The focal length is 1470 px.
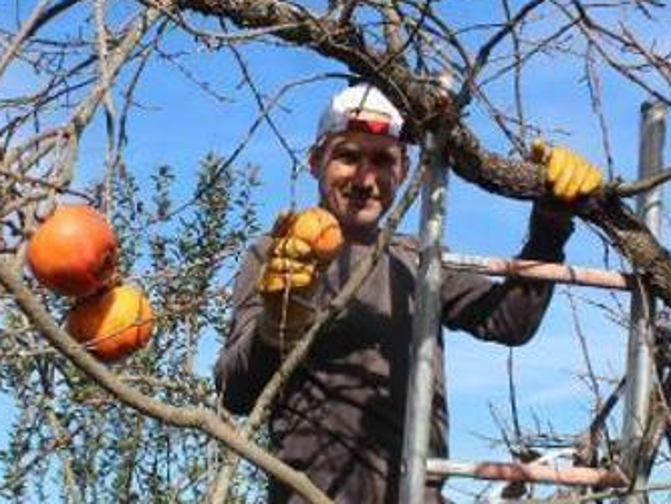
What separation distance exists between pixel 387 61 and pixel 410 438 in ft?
2.20

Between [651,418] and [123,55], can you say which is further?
[651,418]

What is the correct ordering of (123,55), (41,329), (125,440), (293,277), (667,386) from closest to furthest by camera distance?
1. (41,329)
2. (123,55)
3. (293,277)
4. (667,386)
5. (125,440)

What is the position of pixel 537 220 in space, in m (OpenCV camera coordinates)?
(0.39, -0.06, 2.88)

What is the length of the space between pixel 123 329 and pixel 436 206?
1303 mm

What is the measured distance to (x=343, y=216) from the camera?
3.03m

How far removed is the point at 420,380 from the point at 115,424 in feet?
8.62

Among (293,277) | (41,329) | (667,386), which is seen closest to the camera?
(41,329)

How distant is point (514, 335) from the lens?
3024 mm

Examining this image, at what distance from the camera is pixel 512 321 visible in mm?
3015

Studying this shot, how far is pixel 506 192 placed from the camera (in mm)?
2818

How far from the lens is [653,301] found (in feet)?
9.51

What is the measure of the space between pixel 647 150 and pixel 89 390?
5.77 ft

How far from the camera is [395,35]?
2.86m

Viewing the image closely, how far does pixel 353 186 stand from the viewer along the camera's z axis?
9.88 ft

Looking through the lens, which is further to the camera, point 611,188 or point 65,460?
point 611,188

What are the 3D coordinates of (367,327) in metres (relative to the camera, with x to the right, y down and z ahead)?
(0.07, 0.15, 2.99)

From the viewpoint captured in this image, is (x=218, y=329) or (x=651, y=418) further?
(x=218, y=329)

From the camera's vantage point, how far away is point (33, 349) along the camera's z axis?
6.14 feet

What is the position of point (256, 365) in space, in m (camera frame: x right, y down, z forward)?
(-0.15, 0.22, 2.84)

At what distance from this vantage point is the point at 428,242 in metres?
2.72

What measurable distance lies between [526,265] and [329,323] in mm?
444

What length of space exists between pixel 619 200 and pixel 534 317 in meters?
0.34
